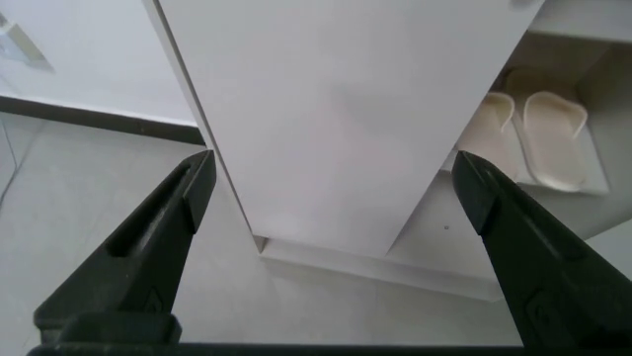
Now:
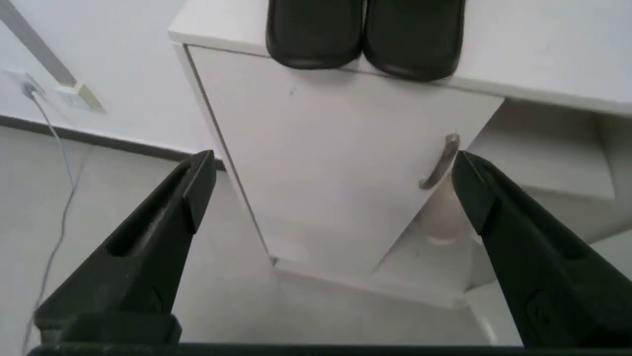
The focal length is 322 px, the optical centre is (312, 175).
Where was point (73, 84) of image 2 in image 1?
[2, 23]
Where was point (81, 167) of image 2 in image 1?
[28, 146]
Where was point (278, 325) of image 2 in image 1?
[267, 330]
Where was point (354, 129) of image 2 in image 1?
out of view
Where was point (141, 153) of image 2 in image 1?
[102, 128]
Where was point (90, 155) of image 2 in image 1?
[41, 133]
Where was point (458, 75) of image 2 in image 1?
out of view
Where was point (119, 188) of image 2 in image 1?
[73, 168]
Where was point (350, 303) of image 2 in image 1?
[359, 298]
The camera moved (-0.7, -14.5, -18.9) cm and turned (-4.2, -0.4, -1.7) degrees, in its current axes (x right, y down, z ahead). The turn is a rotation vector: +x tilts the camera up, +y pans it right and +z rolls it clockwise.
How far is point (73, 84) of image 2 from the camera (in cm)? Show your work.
Match in image 1: (2, 23)
Lens distortion: small
With the camera's turn undone = (2, 23) rotated by (4.2, 0.4, 1.7) degrees = (-1, -15)
Parallax in y = -15 - 84 = -99 px
Pixels from centre = -15 - 175 = -190 px
Depth = (focal length * move down - pixels from centre * move ahead) / parallax = (322 * (-14.5) - (-190) * (-18.9)) / (-99) = (-4669 - 3591) / (-99) = -8260 / (-99) = 83.4 cm
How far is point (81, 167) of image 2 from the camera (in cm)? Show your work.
Match in image 1: (28, 146)
Lens distortion: small
With the camera's turn undone = (28, 146) rotated by (4.2, 0.4, 1.7) degrees = (30, 114)
Parallax in y = 114 - 167 = -53 px
Pixels from centre = 114 - 175 = -61 px
Depth = (focal length * move down - pixels from centre * move ahead) / parallax = (322 * (-14.5) - (-61) * (-18.9)) / (-53) = (-4669 - 1152.9) / (-53) = -5821.9 / (-53) = 109.8 cm
